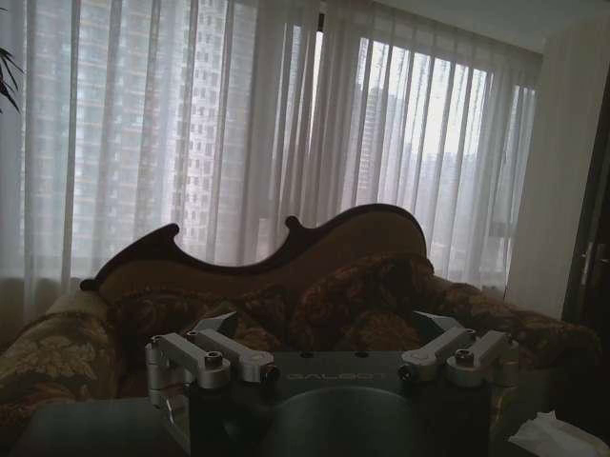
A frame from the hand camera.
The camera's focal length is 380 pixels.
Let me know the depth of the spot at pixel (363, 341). Somewhere near 1.46 m.
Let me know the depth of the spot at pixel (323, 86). Somewhere near 2.35 m.
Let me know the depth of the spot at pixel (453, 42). Somewhere near 2.61 m.
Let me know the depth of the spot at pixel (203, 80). Somewhere near 2.09 m.
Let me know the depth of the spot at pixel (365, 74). Somewhere near 2.44 m.
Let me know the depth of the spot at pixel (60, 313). Somewhere near 1.25 m.
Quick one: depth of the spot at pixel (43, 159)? It's about 1.89 m away.
